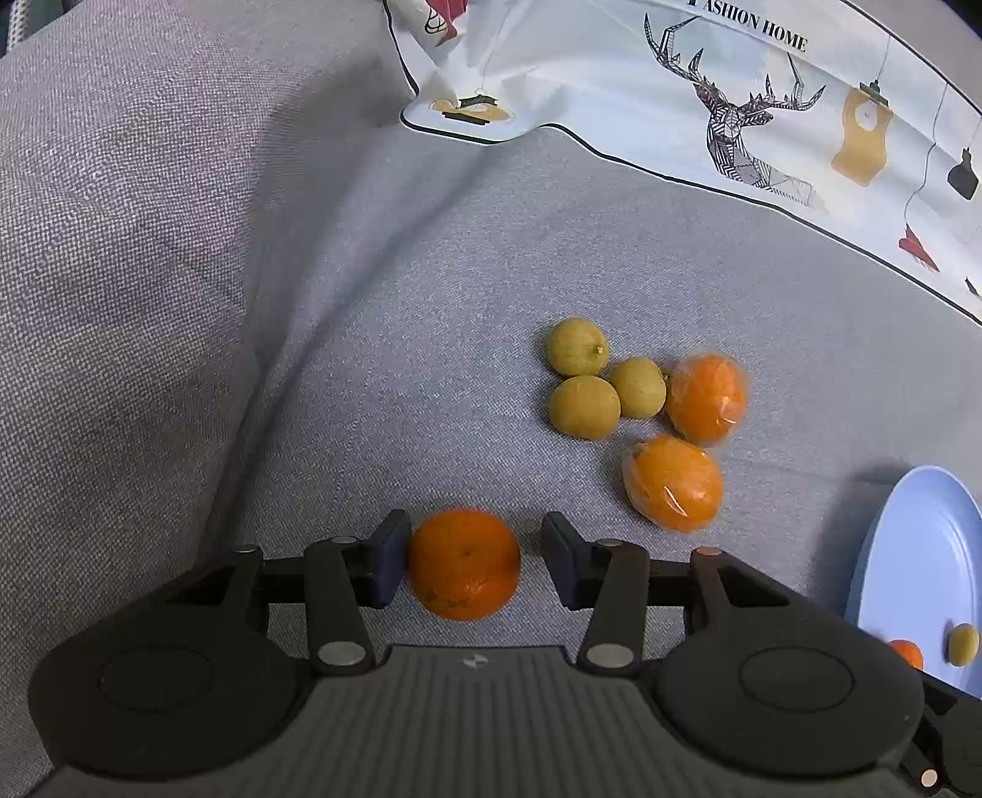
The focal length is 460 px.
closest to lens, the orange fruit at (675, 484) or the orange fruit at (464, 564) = The orange fruit at (464, 564)
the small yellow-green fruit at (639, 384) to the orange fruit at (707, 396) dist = 3.0cm
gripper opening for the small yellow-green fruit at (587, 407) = 2.9cm
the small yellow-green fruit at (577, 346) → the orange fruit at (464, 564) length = 10.2cm
